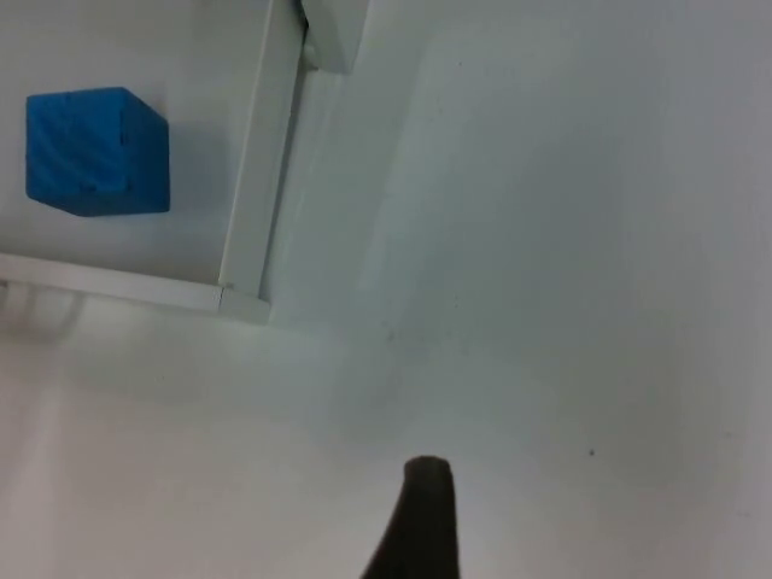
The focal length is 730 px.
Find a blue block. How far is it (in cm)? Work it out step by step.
Pixel: (98, 144)
Opposite edges: (98, 89), (98, 215)
Size in the image = 215 - 89 = 126 px
True size ≈ 6.6 cm
Distance = focal length * true size / size in the image = 730 * 6.6 / 126 = 38.2 cm
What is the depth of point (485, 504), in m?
0.35
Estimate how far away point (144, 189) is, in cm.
36.6
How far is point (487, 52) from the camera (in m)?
0.41
